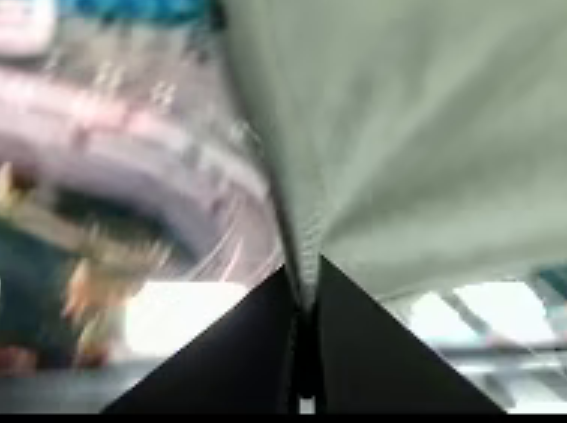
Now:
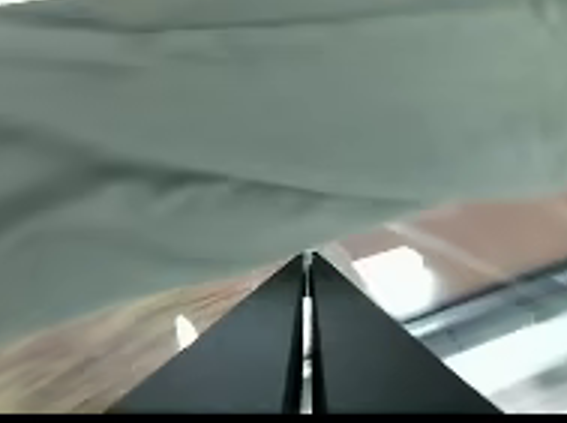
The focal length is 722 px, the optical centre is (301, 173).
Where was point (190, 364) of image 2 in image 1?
on the gripper
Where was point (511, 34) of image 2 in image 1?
out of view
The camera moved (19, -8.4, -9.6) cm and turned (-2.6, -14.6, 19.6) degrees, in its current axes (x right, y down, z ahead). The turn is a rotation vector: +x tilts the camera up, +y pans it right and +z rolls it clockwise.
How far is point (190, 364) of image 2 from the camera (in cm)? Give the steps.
Match in image 1: it moves with the camera, so can't triangulate
Depth by eye ≈ 12.3 cm
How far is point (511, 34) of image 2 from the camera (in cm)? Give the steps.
Match in image 1: out of view, so can't triangulate
Depth by eye ≈ 38.8 cm
